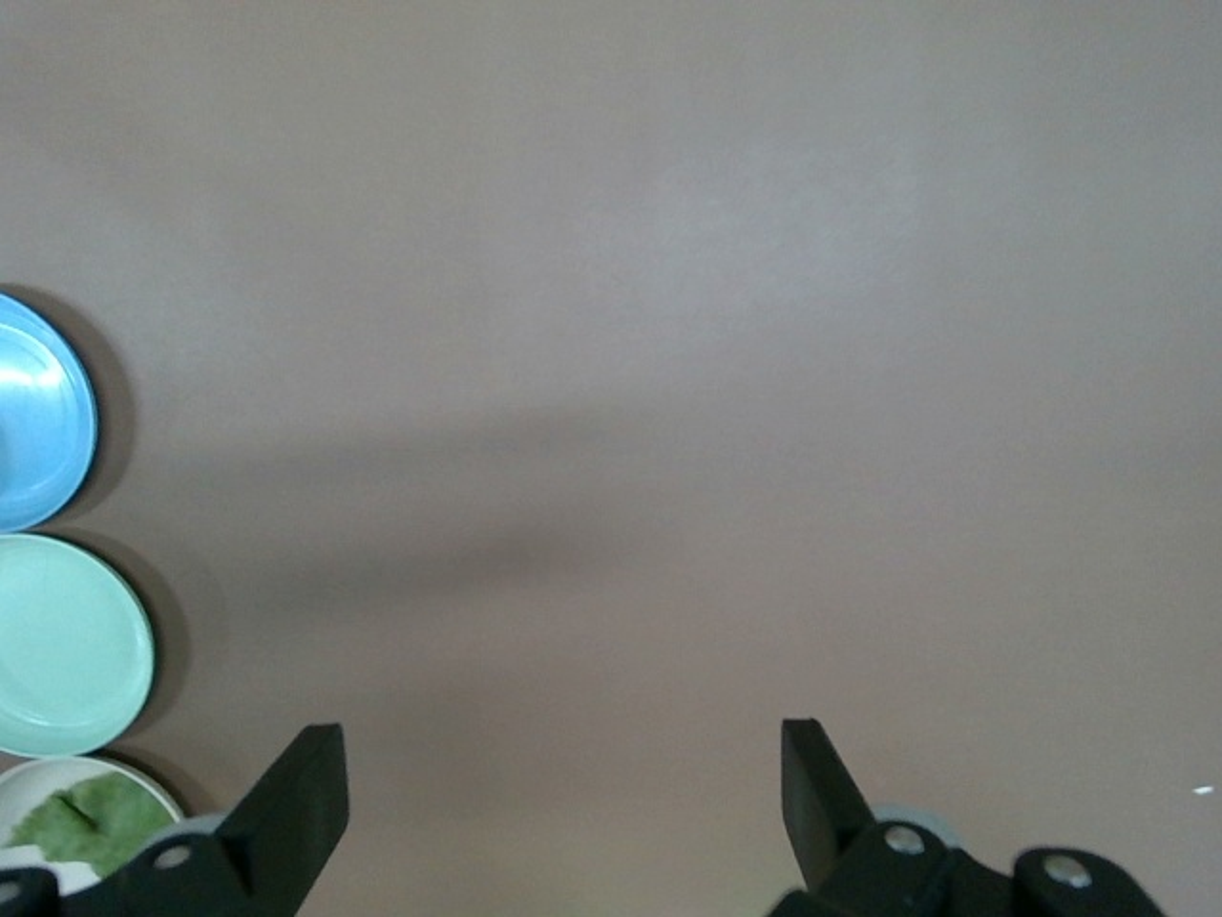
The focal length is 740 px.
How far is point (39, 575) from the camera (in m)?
0.61
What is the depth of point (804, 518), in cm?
59.8
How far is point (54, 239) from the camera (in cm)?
57.2
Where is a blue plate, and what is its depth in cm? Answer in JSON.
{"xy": [48, 409], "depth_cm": 58.1}
